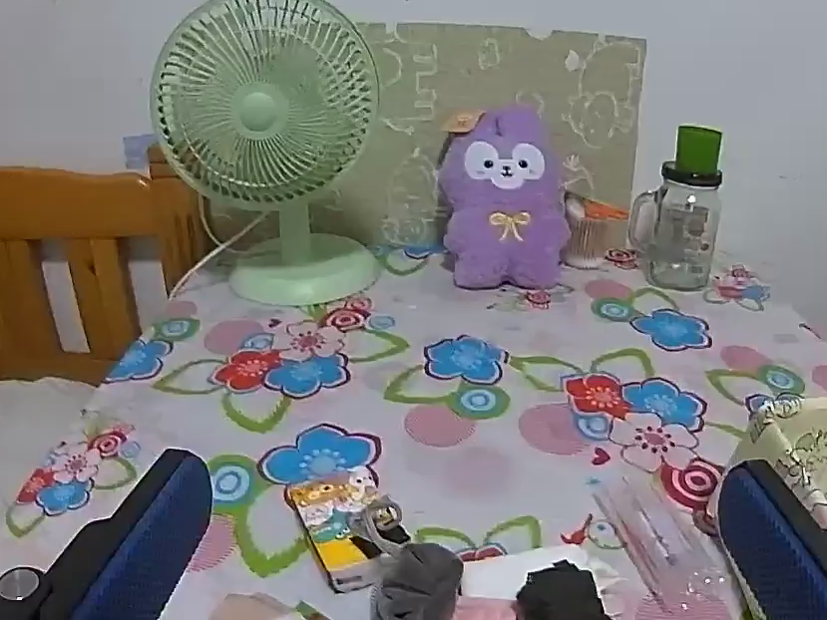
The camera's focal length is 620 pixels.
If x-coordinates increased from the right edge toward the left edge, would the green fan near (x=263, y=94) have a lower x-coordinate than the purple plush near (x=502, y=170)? No.
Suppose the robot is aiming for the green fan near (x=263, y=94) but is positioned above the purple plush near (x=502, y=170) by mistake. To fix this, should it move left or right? Left.
